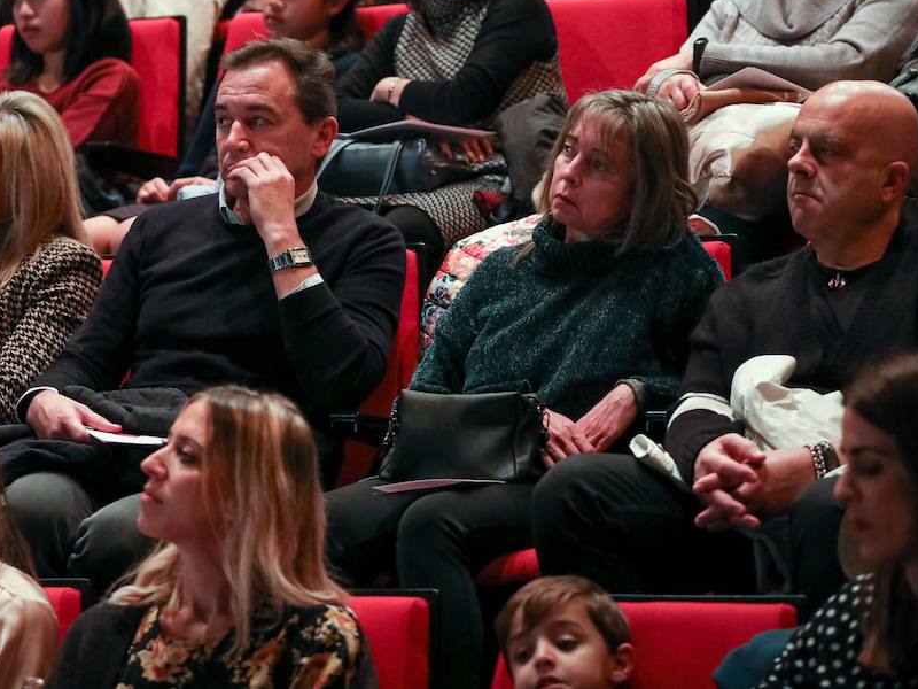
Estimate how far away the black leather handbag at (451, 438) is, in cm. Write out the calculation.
Opposite edges: (389, 438), (546, 438)
True span ≈ 21.9 cm
Span in the image = 546 - 389 = 157 px
Focal length ≈ 3830 px
Distance from the camera = focal length · true span / span in the image = 3830 · 21.9 / 157 = 534.2 cm
